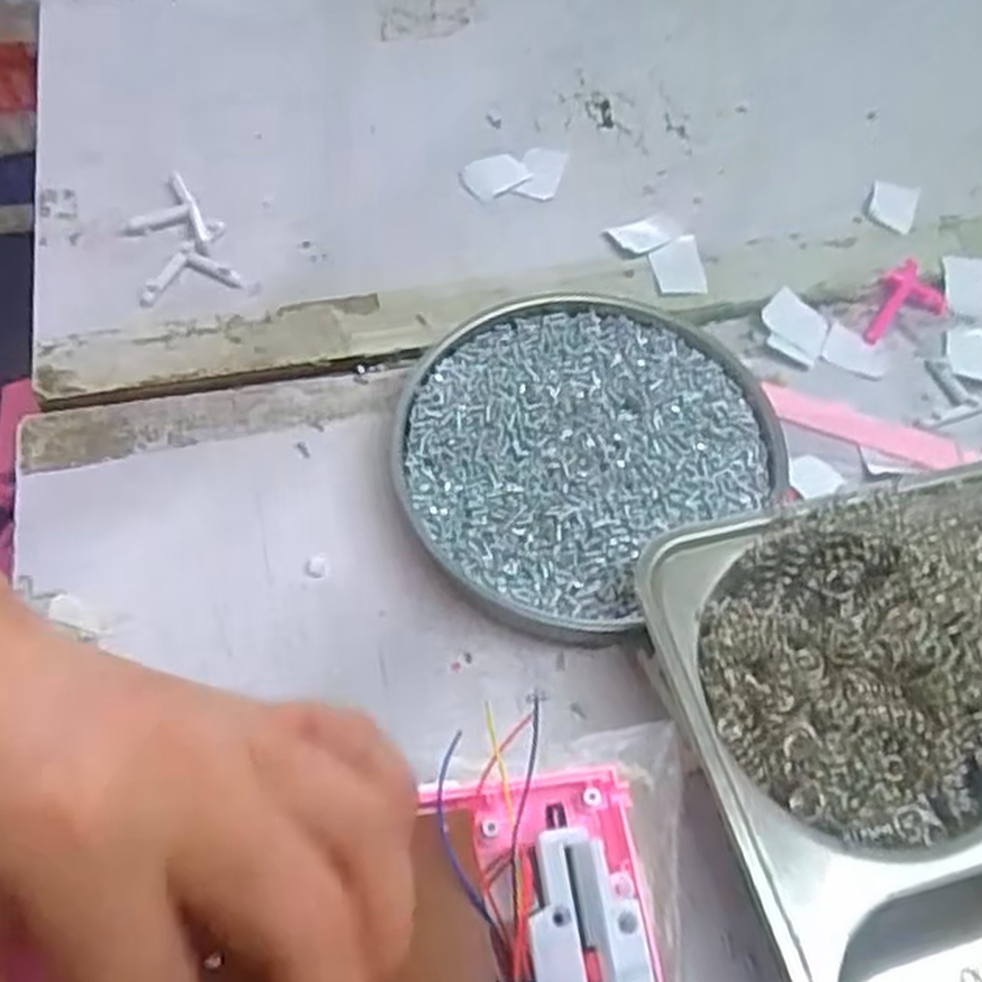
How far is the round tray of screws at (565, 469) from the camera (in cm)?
35.7
